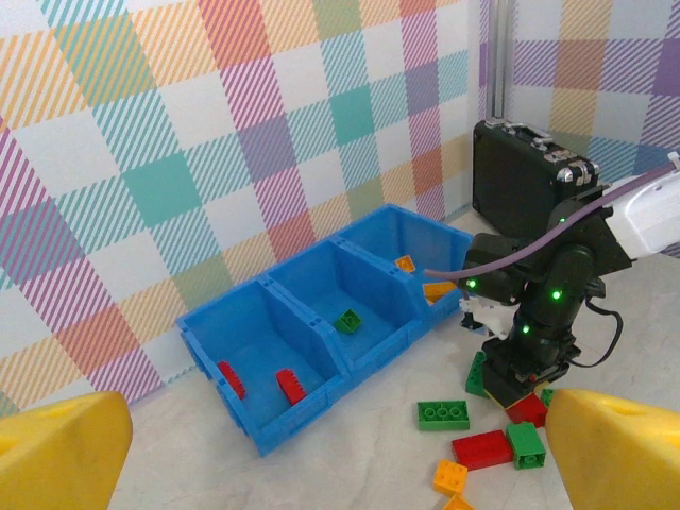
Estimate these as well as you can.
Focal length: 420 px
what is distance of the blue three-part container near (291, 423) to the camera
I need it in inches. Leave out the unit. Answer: 21
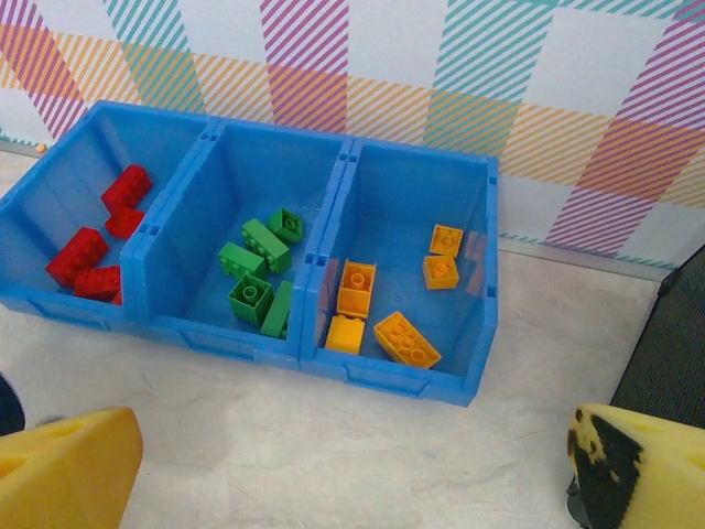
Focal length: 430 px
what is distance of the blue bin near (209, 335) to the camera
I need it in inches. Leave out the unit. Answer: 15
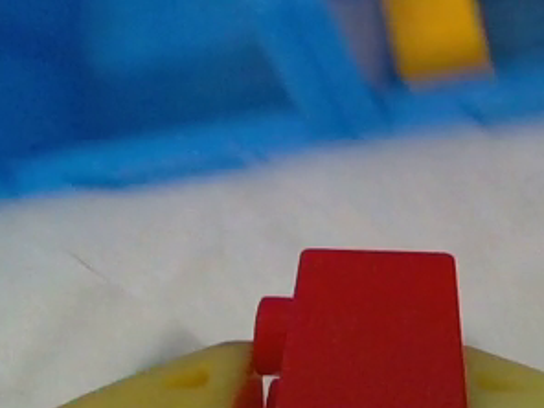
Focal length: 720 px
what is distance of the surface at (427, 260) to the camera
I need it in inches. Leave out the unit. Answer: 3
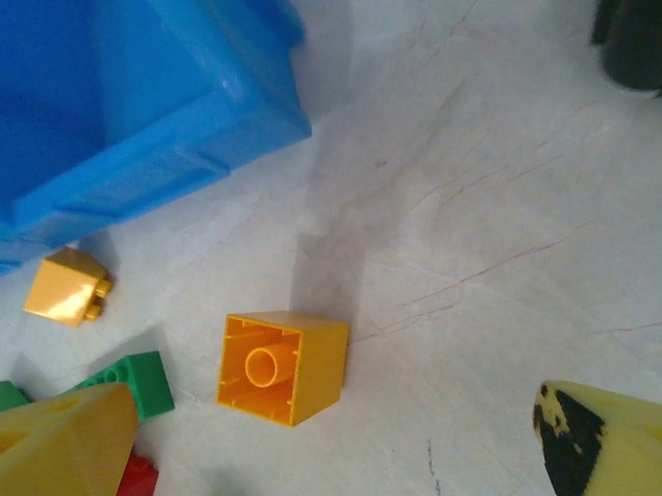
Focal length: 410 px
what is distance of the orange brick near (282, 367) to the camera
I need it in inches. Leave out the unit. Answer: 5
